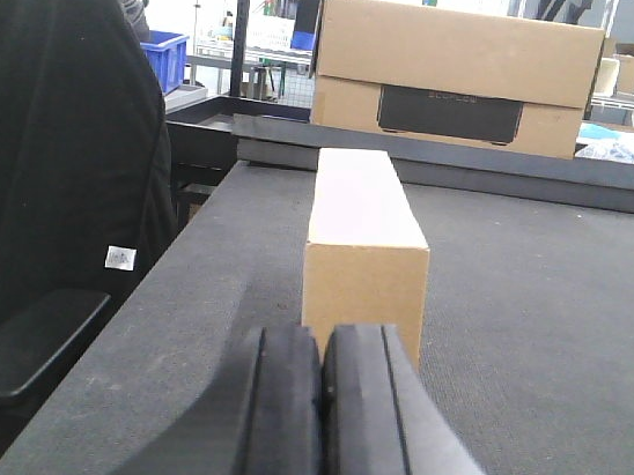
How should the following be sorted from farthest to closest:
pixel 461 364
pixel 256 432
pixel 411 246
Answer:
1. pixel 461 364
2. pixel 411 246
3. pixel 256 432

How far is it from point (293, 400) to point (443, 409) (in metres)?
0.319

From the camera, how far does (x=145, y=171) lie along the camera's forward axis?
0.820m

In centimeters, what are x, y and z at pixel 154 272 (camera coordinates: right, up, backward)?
(-15.0, -3.2, -52.8)

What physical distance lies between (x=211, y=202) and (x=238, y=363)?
26.49 inches

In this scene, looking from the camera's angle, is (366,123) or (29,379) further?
(366,123)

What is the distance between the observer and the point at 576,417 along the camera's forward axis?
39.2cm

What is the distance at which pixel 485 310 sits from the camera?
0.533 metres

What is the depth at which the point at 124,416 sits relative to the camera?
0.340 meters

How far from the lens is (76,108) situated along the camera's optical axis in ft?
2.525

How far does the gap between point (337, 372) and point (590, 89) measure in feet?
3.235

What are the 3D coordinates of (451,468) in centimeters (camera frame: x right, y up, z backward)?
(1.7, -2.8, -7.3)

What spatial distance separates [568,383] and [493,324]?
88mm

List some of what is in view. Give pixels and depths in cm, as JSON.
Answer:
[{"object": "package", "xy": [366, 261], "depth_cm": 23.2}]

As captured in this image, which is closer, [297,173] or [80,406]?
[80,406]

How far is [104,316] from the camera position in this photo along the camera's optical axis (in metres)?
0.705

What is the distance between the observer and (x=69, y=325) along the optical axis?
2.048 ft

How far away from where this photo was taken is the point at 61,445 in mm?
314
